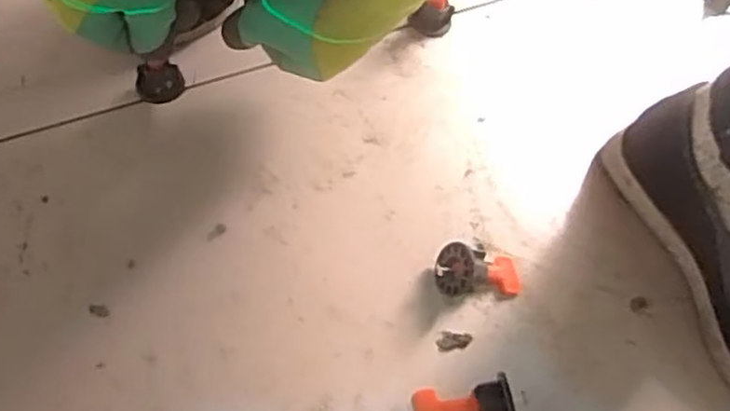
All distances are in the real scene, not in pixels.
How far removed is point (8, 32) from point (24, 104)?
0.069 m

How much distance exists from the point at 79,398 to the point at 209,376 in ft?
0.250

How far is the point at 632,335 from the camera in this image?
49.7cm

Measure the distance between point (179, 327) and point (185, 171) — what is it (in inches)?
4.53

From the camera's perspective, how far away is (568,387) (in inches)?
18.41

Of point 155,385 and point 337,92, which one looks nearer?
point 155,385

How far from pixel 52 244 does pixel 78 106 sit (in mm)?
107

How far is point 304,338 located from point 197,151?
152mm

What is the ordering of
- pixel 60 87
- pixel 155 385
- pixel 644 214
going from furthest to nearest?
pixel 644 214, pixel 60 87, pixel 155 385

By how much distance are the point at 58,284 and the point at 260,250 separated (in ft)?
0.426

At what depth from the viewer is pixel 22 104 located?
46.4 cm

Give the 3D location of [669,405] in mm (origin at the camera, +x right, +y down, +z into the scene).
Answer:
(182, 123, 477)

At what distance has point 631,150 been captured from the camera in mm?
535

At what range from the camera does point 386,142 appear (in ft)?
1.741

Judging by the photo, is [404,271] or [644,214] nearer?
[404,271]

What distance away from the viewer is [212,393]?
1.342 ft

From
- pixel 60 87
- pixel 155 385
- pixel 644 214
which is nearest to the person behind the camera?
pixel 155 385

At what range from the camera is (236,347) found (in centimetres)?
42.5

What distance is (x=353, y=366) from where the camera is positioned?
1.441ft

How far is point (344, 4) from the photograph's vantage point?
39.8 cm

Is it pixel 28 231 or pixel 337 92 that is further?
pixel 337 92

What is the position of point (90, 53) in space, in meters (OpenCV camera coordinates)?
(-0.199, -0.110, 0.486)

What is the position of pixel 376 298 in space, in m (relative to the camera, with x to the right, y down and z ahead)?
(0.005, 0.060, 0.466)
